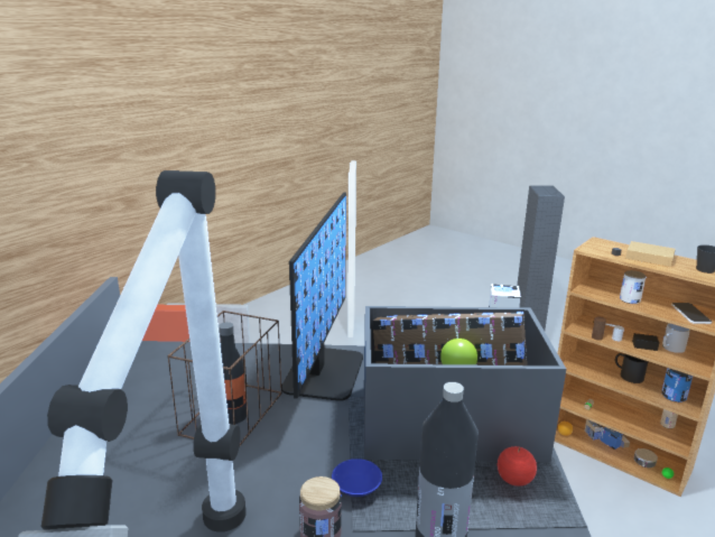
| nearer to lens (the bottle @ (446, 468) / the monitor @ (319, 312)) | the bottle |
| camera-nearest of point (280, 383) and the jar @ (321, 508) | the jar @ (321, 508) |
| spatial distance the monitor @ (319, 312) to point (317, 432) | 0.27 m |
| point (254, 404) z-depth | 1.39 m |
| point (569, 343) depth estimate | 2.53 m |
| point (620, 372)/point (317, 432) closer to camera | point (317, 432) |
